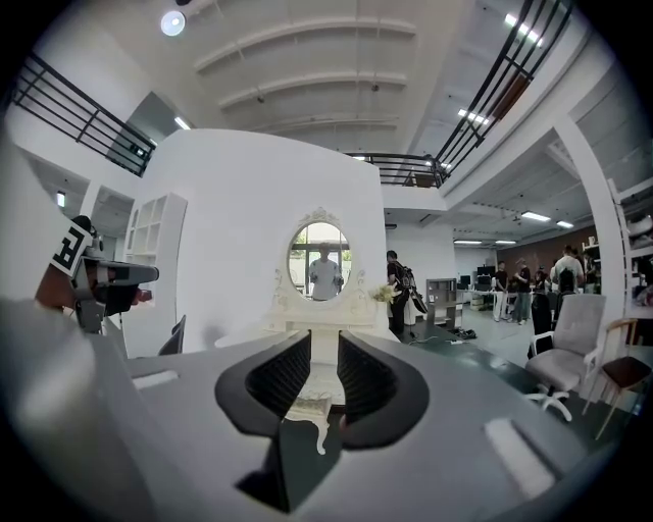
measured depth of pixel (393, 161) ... 2591 millimeters.
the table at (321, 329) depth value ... 867 millimeters.
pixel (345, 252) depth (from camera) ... 988 millimeters.
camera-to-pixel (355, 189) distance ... 1024 millimeters.
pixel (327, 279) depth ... 980 millimeters.
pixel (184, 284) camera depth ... 1079 millimeters.
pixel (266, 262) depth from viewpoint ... 1004 millimeters.
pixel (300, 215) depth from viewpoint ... 1023 millimeters.
